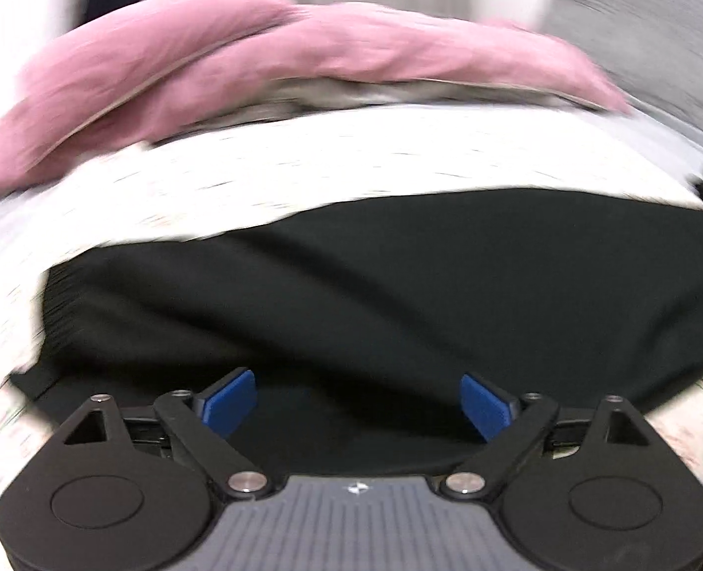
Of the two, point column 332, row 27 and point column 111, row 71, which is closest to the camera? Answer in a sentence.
Pretty sure it's point column 111, row 71.
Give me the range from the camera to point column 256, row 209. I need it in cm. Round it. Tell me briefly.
37 cm or so.
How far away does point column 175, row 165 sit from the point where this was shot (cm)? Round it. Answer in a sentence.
I'd estimate 49 cm.
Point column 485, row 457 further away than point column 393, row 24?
no
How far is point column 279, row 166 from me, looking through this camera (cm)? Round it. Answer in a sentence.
I'd say 45 cm.
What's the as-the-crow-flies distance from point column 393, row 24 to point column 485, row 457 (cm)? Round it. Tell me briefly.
About 84 cm.
